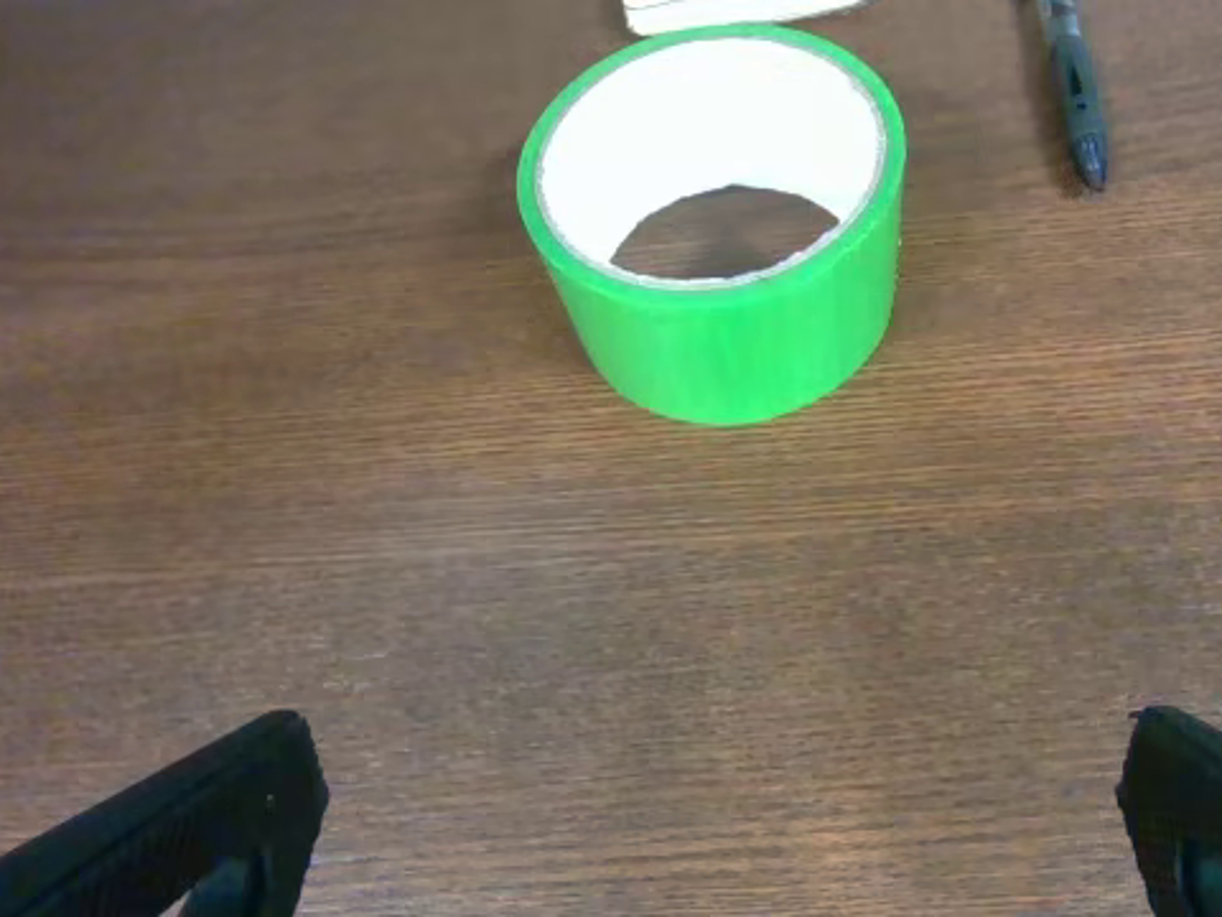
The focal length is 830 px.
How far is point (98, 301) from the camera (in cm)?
25.8
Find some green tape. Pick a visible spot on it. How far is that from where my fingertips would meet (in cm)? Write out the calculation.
Where the fingertips would meet: pixel (725, 753), depth ≈ 9.5 cm
Green tape: pixel (721, 352), depth ≈ 18.4 cm
Forward = object depth − fingertip depth = 18.4 − 9.5 = 8.9 cm
Right of the fingertips ≈ -0.2 cm
Down from the fingertips ≈ -5.8 cm
Straight-line distance = √(forward² + right² + down²) = √(8.9² + (-0.2)² + (-5.8)²) = 10.6 cm
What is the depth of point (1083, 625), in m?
0.179
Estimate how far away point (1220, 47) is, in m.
0.252
